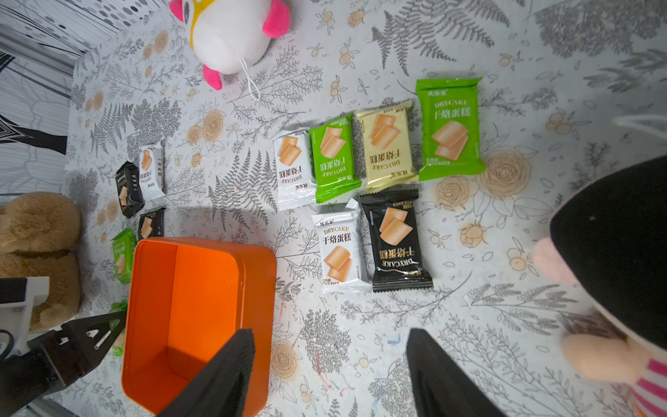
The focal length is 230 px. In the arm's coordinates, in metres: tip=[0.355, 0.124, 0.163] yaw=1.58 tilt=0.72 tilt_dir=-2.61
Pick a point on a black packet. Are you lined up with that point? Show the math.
Black packet: at (401, 272)
Spot straight below the gripper: (389, 288)
Error right in the image ≈ 0.012 m
Error up in the image ≈ 0.014 m
Image right, in the arm's axes = (cos(yaw), sin(yaw)) = (cos(1.58), sin(1.58)) = (-0.009, 1.000)
Image up, in the arm's axes = (-sin(yaw), cos(yaw)) = (-1.000, -0.009)
Move = error right * image right + error up * image up = 0.012 * (-0.009, 1.000) + 0.014 * (-1.000, -0.009) = (-0.014, 0.012) m
Target = tip + move = (0.355, 0.124) + (-0.014, 0.012) = (0.341, 0.136) m
Distance to move = sqrt((-0.014)^2 + 0.012^2) = 0.018 m
Lined up (within 0.02 m)? 0.018 < 0.02, so yes
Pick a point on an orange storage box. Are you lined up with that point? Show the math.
Orange storage box: at (202, 290)
Spot straight below the gripper: (389, 288)
Error right in the image ≈ -0.257 m
Error up in the image ≈ -0.024 m
Image right, in the arm's axes = (cos(yaw), sin(yaw)) = (cos(1.58), sin(1.58)) = (-0.009, 1.000)
Image up, in the arm's axes = (-sin(yaw), cos(yaw)) = (-1.000, -0.009)
Move = error right * image right + error up * image up = -0.257 * (-0.009, 1.000) + (-0.024) * (-1.000, -0.009) = (0.026, -0.257) m
Target = tip + move = (0.355, 0.124) + (0.026, -0.257) = (0.381, -0.133) m
Distance to move = sqrt(0.026^2 + (-0.257)^2) = 0.258 m
Lined up (within 0.02 m)? 0.258 >= 0.02, so no
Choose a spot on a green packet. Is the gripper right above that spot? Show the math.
Green packet: at (448, 96)
Spot straight below the gripper: (389, 288)
Error right in the image ≈ 0.057 m
Error up in the image ≈ 0.157 m
Image right, in the arm's axes = (cos(yaw), sin(yaw)) = (cos(1.58), sin(1.58)) = (-0.009, 1.000)
Image up, in the arm's axes = (-sin(yaw), cos(yaw)) = (-1.000, -0.009)
Move = error right * image right + error up * image up = 0.057 * (-0.009, 1.000) + 0.157 * (-1.000, -0.009) = (-0.158, 0.056) m
Target = tip + move = (0.355, 0.124) + (-0.158, 0.056) = (0.197, 0.180) m
Distance to move = sqrt((-0.158)^2 + 0.056^2) = 0.168 m
Lined up (within 0.02 m)? 0.168 >= 0.02, so no
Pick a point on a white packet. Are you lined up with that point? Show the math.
White packet: at (297, 186)
Spot straight below the gripper: (389, 288)
Error right in the image ≈ -0.098 m
Error up in the image ≈ 0.098 m
Image right, in the arm's axes = (cos(yaw), sin(yaw)) = (cos(1.58), sin(1.58)) = (-0.009, 1.000)
Image up, in the arm's axes = (-sin(yaw), cos(yaw)) = (-1.000, -0.009)
Move = error right * image right + error up * image up = -0.098 * (-0.009, 1.000) + 0.098 * (-1.000, -0.009) = (-0.097, -0.099) m
Target = tip + move = (0.355, 0.124) + (-0.097, -0.099) = (0.258, 0.025) m
Distance to move = sqrt((-0.097)^2 + (-0.099)^2) = 0.139 m
Lined up (within 0.02 m)? 0.139 >= 0.02, so no
